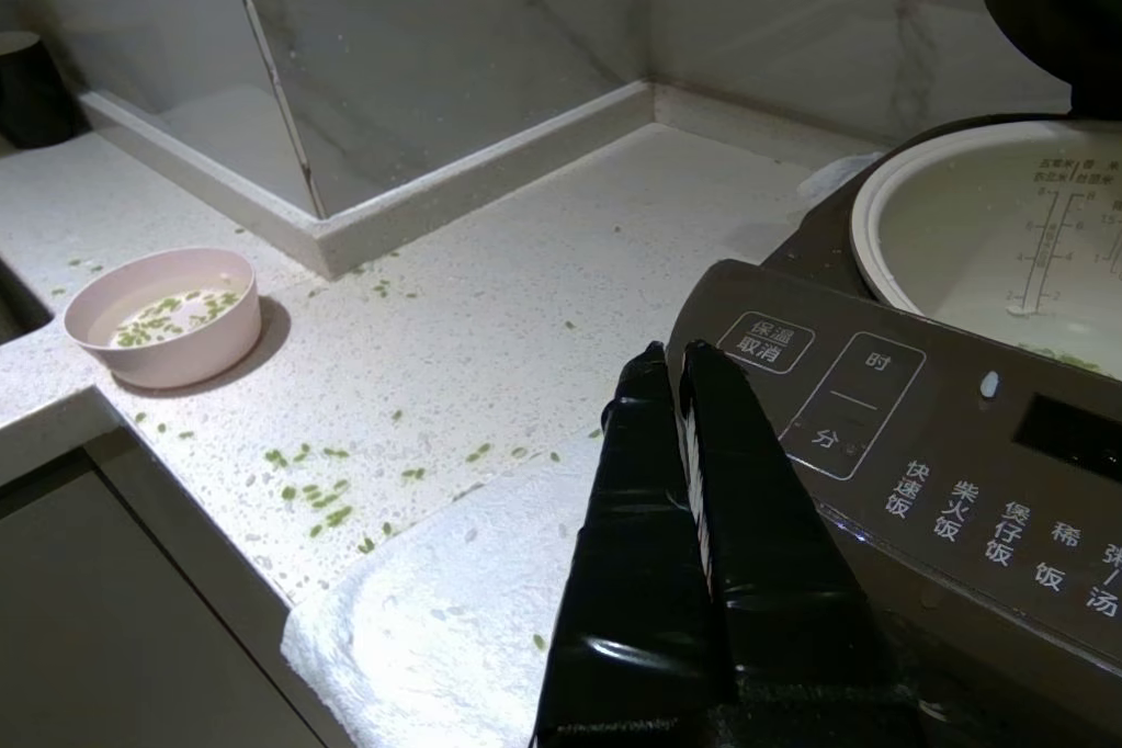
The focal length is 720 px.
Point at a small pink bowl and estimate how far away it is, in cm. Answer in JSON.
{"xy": [181, 360], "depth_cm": 46.0}
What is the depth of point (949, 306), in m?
0.388
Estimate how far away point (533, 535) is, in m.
0.378
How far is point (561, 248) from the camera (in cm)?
60.1
